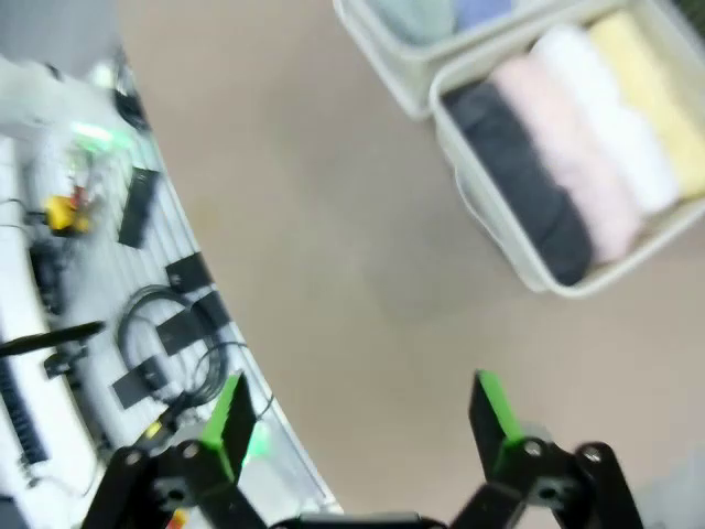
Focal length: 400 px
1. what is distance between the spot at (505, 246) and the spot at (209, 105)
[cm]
41.1 cm
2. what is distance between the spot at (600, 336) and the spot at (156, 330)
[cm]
69.4 cm
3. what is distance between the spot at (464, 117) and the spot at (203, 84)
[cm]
36.9 cm
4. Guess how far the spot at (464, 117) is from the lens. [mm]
319 mm
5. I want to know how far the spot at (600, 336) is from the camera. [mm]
394 mm
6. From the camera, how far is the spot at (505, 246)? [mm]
372 mm
